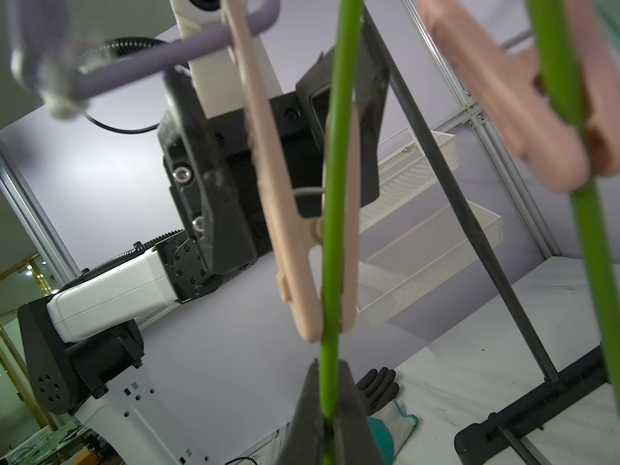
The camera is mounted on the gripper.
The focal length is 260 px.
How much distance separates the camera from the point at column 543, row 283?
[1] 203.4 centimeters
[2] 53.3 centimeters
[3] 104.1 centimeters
2
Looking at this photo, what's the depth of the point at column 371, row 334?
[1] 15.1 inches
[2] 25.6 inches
2
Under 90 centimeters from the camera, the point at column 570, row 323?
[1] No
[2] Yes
2
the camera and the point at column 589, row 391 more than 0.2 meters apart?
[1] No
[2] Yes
2
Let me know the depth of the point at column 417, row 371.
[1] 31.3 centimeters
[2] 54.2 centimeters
2
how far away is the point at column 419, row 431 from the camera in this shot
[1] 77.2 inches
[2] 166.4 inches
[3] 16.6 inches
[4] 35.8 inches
3
